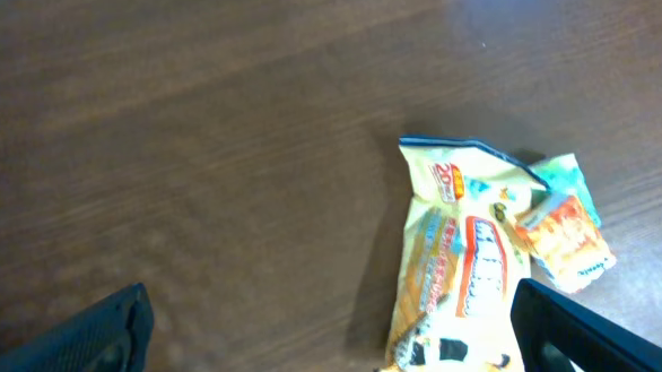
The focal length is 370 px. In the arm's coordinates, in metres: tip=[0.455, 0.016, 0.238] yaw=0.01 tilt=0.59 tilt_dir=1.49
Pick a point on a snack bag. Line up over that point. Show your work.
Snack bag: at (464, 267)
Going straight down, the gripper lands at: (317, 243)
Gap right in the image ≈ 0.117 m
Gap up in the image ≈ -0.015 m
Image right, in the arm's axes = (cos(yaw), sin(yaw)) = (cos(0.01), sin(0.01)) = (1.000, 0.010)
Image up, in the arm's axes = (-sin(yaw), cos(yaw)) = (-0.010, 1.000)
Move = gap right × image right + gap up × image up = 0.117 × (1.000, 0.010) + (-0.015) × (-0.010, 1.000) = (0.117, -0.014) m
New position = tip + move = (0.455, 0.016) + (0.117, -0.014) = (0.572, 0.002) m
Length of the move = √(0.117² + (-0.014)²) = 0.118 m
Lined up before the move (within 0.02 m)? 0.118 ≥ 0.02, so no
